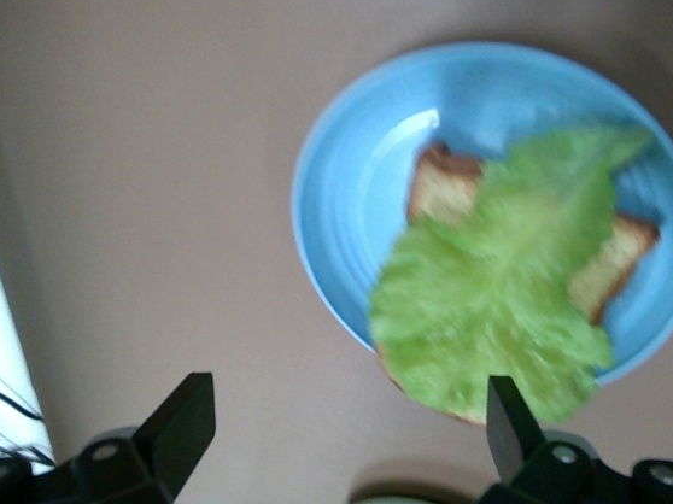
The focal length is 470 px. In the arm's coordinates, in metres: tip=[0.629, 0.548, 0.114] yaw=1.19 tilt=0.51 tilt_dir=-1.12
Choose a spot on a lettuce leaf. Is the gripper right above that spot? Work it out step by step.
Lettuce leaf: pixel (470, 305)
Where the gripper would land: (402, 299)
Error right in the image ≈ 0.029 m
Error up in the image ≈ 0.002 m
Image right, in the arm's axes = (cos(yaw), sin(yaw)) = (cos(1.19), sin(1.19)) = (0.372, 0.928)
Image up, in the arm's axes = (-sin(yaw), cos(yaw)) = (-0.928, 0.372)
Move = error right × image right + error up × image up = 0.029 × (0.372, 0.928) + 0.002 × (-0.928, 0.372) = (0.009, 0.028) m
Target = tip + move = (0.629, 0.548) + (0.009, 0.028) = (0.638, 0.576) m
Distance to move = √(0.009² + 0.028²) = 0.029 m
Lined up (within 0.02 m)? 0.029 ≥ 0.02, so no
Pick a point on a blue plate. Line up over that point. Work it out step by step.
Blue plate: pixel (478, 97)
Where the gripper would land: (402, 299)
Error right in the image ≈ 0.016 m
Error up in the image ≈ 0.078 m
Image right, in the arm's axes = (cos(yaw), sin(yaw)) = (cos(1.19), sin(1.19)) = (0.372, 0.928)
Image up, in the arm's axes = (-sin(yaw), cos(yaw)) = (-0.928, 0.372)
Move = error right × image right + error up × image up = 0.016 × (0.372, 0.928) + 0.078 × (-0.928, 0.372) = (-0.066, 0.044) m
Target = tip + move = (0.629, 0.548) + (-0.066, 0.044) = (0.563, 0.592) m
Distance to move = √((-0.066)² + 0.044²) = 0.079 m
Lined up to begin with (within 0.02 m)? 0.079 ≥ 0.02, so no
